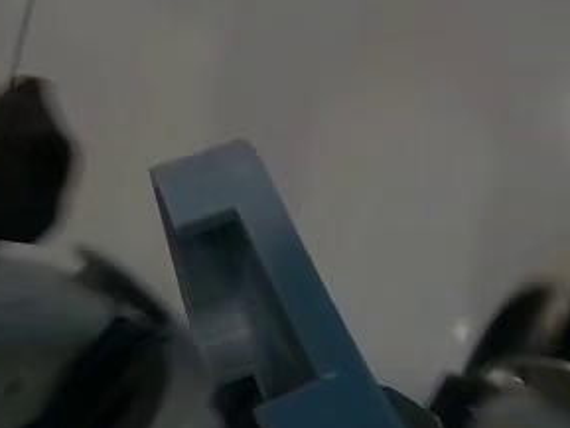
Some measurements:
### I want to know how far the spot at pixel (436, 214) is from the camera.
It's 64.6 centimeters away.

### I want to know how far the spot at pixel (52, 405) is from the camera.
It's 27.2 centimeters away.

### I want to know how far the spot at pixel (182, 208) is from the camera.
It's 11.4 centimeters away.

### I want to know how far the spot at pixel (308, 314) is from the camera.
It's 9.3 centimeters away.

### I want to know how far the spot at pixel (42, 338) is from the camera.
It's 25.4 centimeters away.

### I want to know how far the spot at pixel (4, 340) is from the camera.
It's 23.5 centimeters away.

